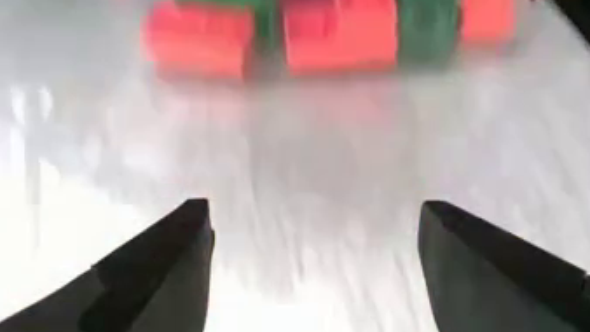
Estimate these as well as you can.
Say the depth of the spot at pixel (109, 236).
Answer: 286mm.
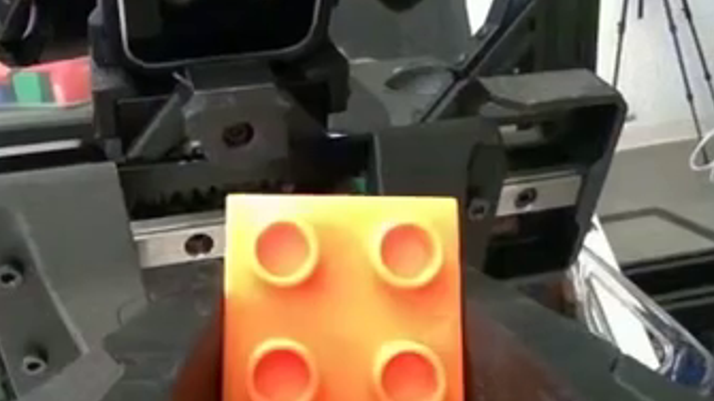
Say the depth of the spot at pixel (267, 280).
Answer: 87mm.
